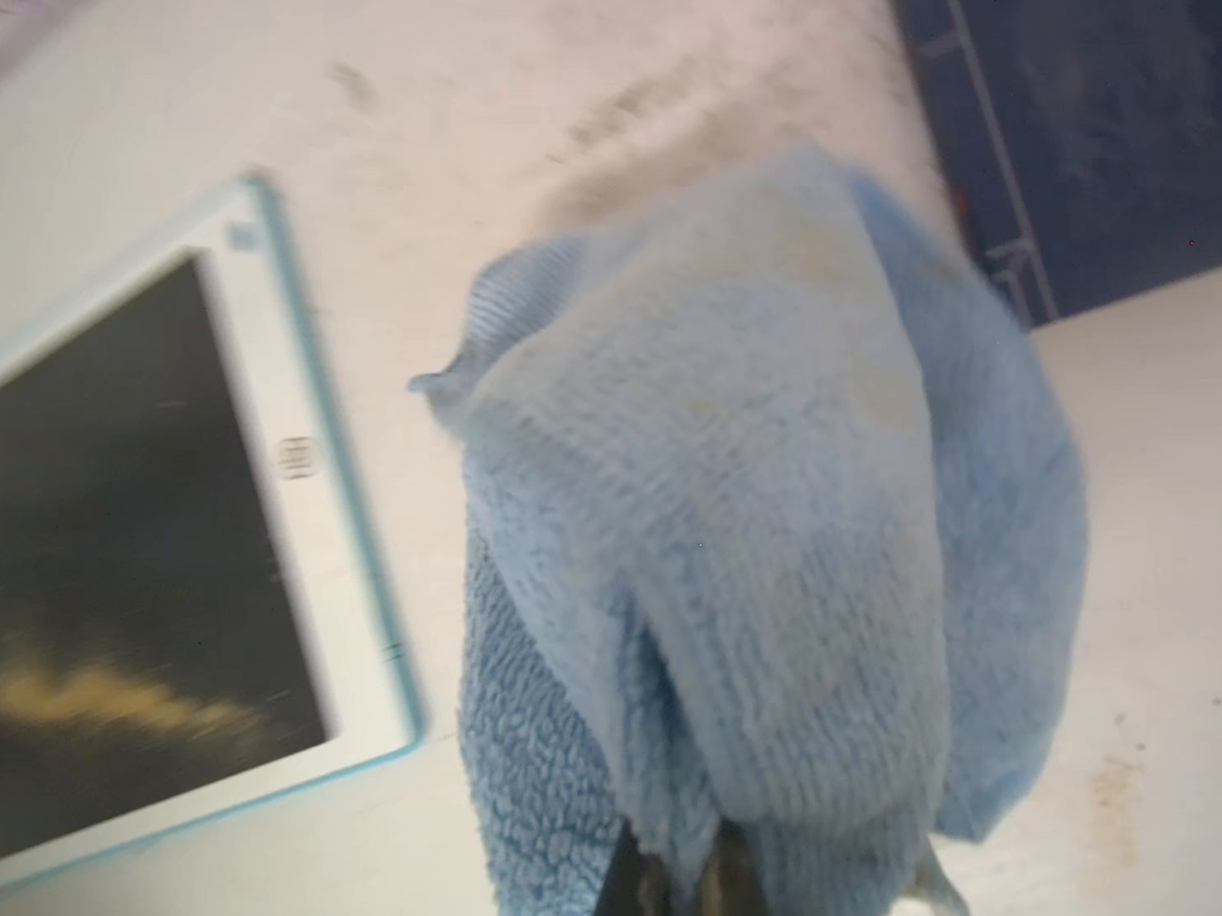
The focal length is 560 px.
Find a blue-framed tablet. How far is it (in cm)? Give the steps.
Position in the image: (89, 561)
Endpoints: (23, 333), (170, 828)
Size in pixels = √((170 - 23)² + (828 - 333)²) = 516 px
Real size ≈ 19.0 cm
Distance from the camera = focal length · real size / size in pixels = 560 · 19.0 / 516 = 20.6 cm
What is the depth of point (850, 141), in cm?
14.8
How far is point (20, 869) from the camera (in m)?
0.222
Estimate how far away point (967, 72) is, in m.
0.134
